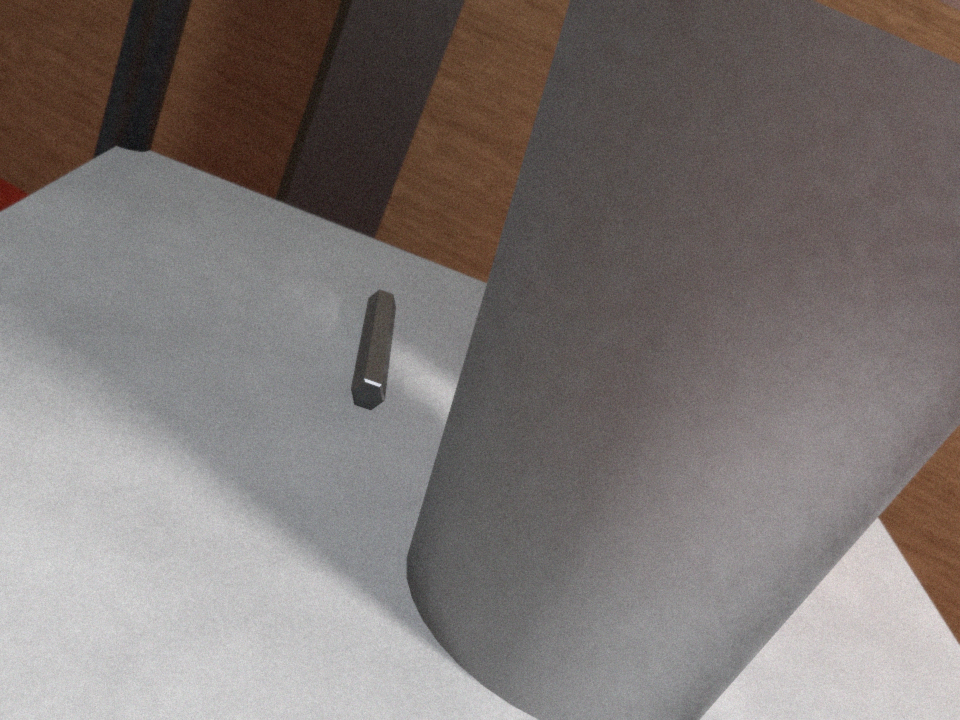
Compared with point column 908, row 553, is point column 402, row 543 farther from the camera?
No
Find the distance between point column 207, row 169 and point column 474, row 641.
Around 311.2 centimetres
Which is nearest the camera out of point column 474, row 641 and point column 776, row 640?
Point column 474, row 641
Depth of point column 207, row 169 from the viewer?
Around 308.4 centimetres
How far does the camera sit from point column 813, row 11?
Around 10.3 centimetres
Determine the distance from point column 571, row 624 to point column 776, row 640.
Around 7.4 centimetres
